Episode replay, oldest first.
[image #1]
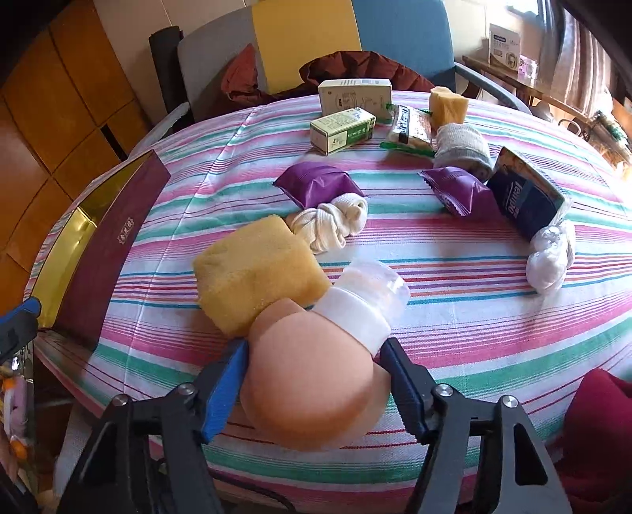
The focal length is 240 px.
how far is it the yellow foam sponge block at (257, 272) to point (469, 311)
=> Around 12.6 cm
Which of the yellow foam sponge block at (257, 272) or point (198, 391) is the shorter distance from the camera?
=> Point (198, 391)
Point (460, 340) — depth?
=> Around 12.0 cm
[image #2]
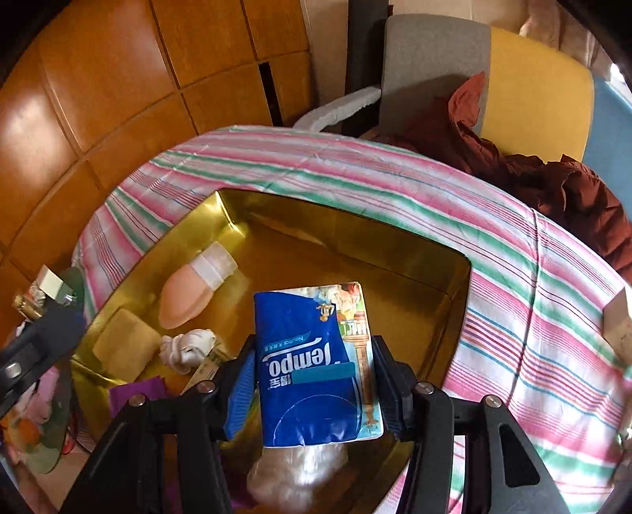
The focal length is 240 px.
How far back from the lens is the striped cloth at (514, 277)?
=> Around 18.6 cm
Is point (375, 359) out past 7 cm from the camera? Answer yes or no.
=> Yes
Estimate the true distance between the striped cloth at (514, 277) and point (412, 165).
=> Around 21.3 cm
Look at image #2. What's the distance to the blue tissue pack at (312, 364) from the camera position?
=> Around 9.7 cm
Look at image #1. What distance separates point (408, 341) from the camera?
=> Around 12.7 cm
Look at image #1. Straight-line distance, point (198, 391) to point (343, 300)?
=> Around 6.8 cm
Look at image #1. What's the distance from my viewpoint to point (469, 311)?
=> Around 12.8 cm
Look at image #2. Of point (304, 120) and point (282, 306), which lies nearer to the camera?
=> Point (282, 306)
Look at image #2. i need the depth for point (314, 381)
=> Around 9.4 cm
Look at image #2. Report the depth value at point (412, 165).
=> Around 31.0 cm
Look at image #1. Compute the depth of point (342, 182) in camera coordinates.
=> Around 16.5 cm
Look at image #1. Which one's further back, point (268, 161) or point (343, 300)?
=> Point (268, 161)
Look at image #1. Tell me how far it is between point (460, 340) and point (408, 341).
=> Around 3.3 cm
